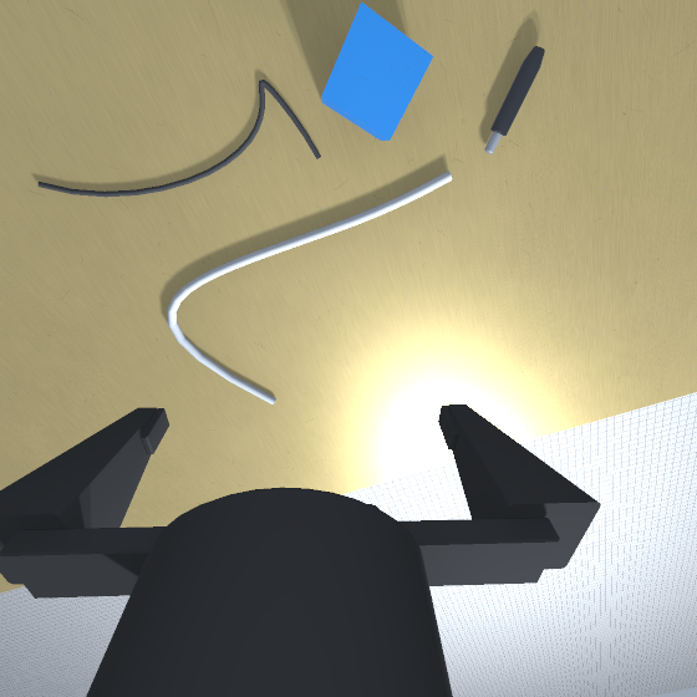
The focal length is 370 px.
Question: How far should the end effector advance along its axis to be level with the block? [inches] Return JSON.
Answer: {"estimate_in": 4.2}

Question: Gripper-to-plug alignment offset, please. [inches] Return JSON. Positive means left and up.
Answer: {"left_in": -4.4, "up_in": 4.0}

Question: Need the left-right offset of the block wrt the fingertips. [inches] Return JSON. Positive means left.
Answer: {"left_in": -1.2}

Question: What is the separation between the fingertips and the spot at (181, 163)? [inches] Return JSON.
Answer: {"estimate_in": 6.9}

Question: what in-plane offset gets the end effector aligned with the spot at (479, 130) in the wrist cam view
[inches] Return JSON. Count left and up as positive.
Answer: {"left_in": -3.8, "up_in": 3.4}

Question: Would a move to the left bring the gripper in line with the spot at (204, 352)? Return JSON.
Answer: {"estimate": true}

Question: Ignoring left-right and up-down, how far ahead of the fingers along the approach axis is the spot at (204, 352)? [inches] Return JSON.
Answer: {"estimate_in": 5.5}

